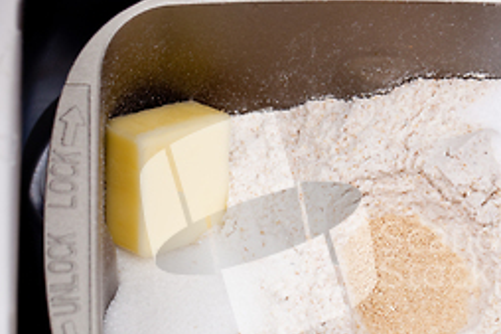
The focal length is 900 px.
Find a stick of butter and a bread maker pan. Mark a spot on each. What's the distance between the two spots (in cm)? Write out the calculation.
Stick of butter: at (166, 174), depth: about 25.2 cm
Bread maker pan: at (419, 42), depth: about 26.3 cm
Offset across the image: about 8.2 cm
Depth offset = 26.3 - 25.2 = 1.1 cm
Distance = sqrt(offset across the image^2 + depth offset^2) = sqrt(8.2^2 + 1.1^2) = 8.3 cm
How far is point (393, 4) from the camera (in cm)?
25.1
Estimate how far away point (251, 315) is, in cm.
25.2
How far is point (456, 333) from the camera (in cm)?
25.3
